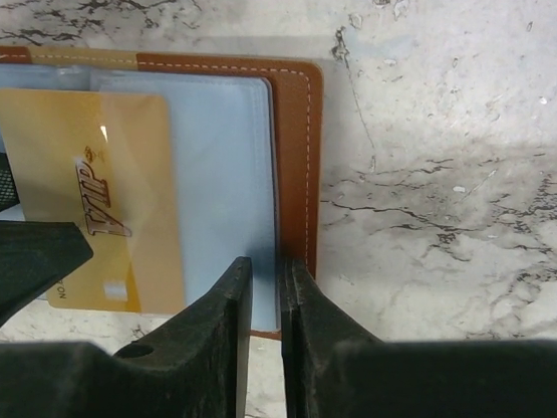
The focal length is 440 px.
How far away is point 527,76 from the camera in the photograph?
0.12 m

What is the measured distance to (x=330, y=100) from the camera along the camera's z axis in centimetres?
13.5

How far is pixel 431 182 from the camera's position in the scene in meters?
0.14

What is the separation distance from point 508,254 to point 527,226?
1.2 centimetres

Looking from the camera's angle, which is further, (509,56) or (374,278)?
(374,278)

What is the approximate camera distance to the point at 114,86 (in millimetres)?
137

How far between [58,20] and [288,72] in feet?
0.26

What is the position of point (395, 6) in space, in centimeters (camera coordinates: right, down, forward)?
(3.3, -5.6, 12.0)

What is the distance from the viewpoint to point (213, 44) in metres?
0.14

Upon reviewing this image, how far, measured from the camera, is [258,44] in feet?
0.43

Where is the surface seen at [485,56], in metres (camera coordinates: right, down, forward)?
(0.058, -0.043, 0.121)

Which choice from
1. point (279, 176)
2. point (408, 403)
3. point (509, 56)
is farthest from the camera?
point (279, 176)

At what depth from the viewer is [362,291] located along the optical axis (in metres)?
0.16

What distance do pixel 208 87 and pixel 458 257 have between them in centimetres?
10.0

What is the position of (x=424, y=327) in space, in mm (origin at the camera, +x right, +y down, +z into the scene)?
(56, 45, 164)

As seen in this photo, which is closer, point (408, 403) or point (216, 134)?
point (408, 403)

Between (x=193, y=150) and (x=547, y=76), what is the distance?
0.348ft

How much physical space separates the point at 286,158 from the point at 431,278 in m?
0.07

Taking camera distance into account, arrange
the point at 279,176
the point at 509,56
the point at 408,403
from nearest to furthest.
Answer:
the point at 408,403 < the point at 509,56 < the point at 279,176

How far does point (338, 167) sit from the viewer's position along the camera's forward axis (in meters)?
0.14

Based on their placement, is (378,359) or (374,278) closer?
(378,359)

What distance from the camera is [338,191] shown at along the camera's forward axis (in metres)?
0.15

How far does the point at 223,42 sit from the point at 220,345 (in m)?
0.09
